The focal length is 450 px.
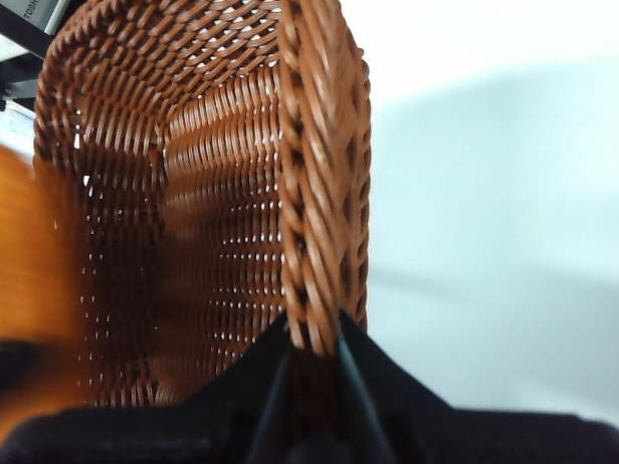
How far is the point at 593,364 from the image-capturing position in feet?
0.781

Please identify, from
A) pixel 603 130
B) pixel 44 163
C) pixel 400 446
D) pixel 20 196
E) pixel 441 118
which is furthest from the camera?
pixel 441 118

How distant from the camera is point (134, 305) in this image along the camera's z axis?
0.255 m

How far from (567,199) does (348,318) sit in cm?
21.4

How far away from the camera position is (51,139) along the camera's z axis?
23.4cm

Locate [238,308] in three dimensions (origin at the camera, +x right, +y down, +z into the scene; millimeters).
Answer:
(-33, 36, 214)

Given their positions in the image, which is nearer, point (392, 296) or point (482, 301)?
point (482, 301)

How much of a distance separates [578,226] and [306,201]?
220 mm

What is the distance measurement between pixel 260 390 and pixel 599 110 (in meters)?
0.289

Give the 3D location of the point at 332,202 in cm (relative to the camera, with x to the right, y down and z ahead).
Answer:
(0.6, -0.7, 11.2)

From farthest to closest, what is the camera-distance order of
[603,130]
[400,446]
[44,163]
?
1. [603,130]
2. [44,163]
3. [400,446]

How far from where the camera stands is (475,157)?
31.6 centimetres

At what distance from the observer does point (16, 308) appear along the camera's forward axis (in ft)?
0.644

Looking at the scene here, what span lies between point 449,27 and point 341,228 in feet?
1.054

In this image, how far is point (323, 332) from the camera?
108 millimetres

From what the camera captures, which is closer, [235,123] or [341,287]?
[341,287]

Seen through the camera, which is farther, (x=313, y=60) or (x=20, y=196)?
(x=20, y=196)

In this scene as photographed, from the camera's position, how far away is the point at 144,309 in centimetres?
25.7

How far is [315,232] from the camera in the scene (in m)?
0.109

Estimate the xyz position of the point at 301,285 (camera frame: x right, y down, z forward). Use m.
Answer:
(-0.002, 0.013, 0.110)

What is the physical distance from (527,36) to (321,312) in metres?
0.310

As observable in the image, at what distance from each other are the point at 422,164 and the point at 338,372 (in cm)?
25.5

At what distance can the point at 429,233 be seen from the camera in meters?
0.316
